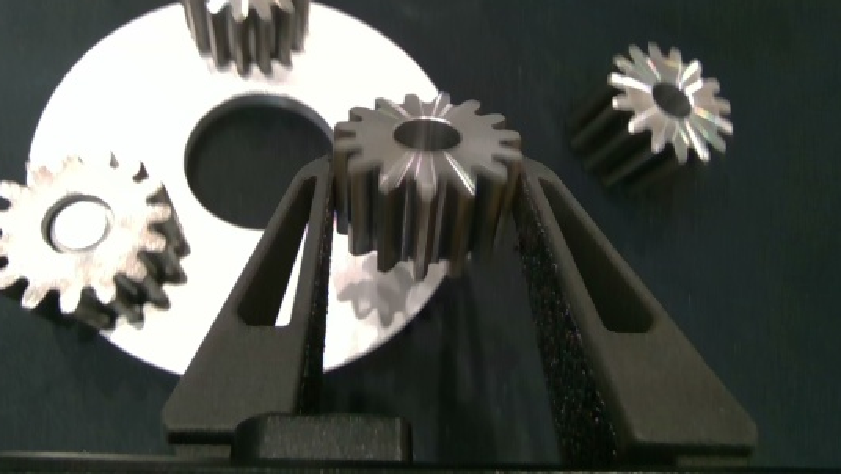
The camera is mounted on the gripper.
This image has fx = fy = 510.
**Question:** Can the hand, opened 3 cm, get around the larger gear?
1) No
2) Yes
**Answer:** 1

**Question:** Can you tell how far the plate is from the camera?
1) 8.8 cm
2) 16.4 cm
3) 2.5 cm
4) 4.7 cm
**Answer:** 2

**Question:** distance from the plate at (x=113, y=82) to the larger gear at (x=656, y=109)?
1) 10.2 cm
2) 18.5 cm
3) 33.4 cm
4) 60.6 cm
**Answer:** 2

